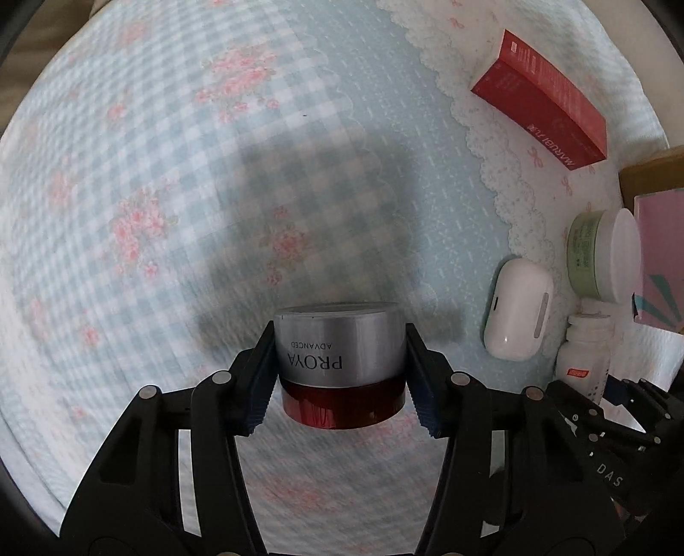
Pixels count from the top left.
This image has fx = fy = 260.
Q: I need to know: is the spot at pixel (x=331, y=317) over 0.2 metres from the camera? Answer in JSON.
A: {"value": false}
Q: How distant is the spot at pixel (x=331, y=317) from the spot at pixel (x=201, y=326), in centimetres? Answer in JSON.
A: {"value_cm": 6.9}
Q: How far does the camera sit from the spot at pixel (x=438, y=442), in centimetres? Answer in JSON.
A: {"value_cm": 12.3}
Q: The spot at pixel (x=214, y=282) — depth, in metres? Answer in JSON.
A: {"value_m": 0.108}
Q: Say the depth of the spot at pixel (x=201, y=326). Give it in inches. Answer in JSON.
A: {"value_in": 4.2}
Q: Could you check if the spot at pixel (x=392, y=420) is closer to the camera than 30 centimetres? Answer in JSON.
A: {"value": true}
